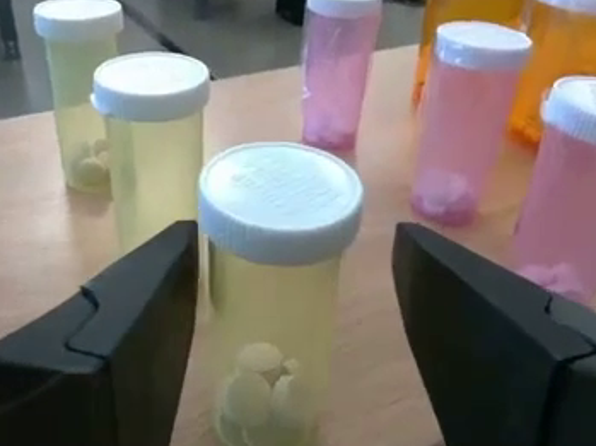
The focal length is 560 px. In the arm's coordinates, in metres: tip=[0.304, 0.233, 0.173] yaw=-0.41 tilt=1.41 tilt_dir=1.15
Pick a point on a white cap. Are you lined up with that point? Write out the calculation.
White cap: at (289, 234)
Going straight down, the gripper lands at: (307, 250)
Gap right in the image ≈ -0.006 m
Gap up in the image ≈ -0.012 m (as if seen from straight overhead; perspective puts the point's pixel above the landing spot)
Image right, in the arm's axes = (cos(yaw), sin(yaw)) = (cos(-0.41), sin(-0.41)) = (0.917, -0.399)
Image up, in the arm's axes = (-sin(yaw), cos(yaw)) = (0.399, 0.917)
Move = gap right * image right + gap up * image up = -0.006 * (0.917, -0.399) + (-0.012) * (0.399, 0.917) = (-0.010, -0.009) m
New position = tip + move = (0.304, 0.233) + (-0.010, -0.009) = (0.294, 0.224) m
Length of the move = sqrt((-0.010)^2 + (-0.009)^2) = 0.013 m
Lined up (within 0.02 m)? 0.013 < 0.02, so yes
